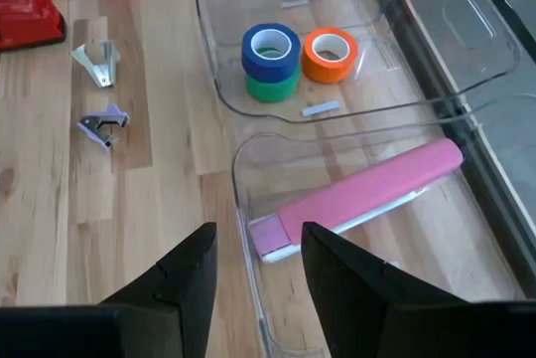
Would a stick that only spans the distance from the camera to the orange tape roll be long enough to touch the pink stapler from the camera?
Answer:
yes
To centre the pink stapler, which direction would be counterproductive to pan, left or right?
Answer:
left
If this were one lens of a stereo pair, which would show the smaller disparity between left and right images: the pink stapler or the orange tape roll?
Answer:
the orange tape roll
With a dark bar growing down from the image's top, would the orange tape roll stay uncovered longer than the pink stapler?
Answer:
no
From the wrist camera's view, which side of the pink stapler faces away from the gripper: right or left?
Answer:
right
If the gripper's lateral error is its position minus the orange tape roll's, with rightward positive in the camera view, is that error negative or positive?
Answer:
negative
